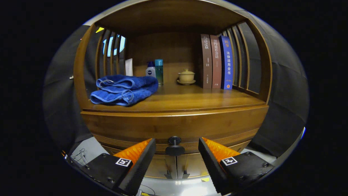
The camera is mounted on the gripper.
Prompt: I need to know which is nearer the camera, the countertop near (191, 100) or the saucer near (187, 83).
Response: countertop

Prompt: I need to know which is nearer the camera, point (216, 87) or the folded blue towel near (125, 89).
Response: folded blue towel near (125, 89)

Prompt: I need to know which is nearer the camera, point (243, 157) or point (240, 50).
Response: point (243, 157)

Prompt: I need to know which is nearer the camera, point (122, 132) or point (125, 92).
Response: point (122, 132)

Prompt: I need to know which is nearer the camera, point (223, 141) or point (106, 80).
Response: point (223, 141)

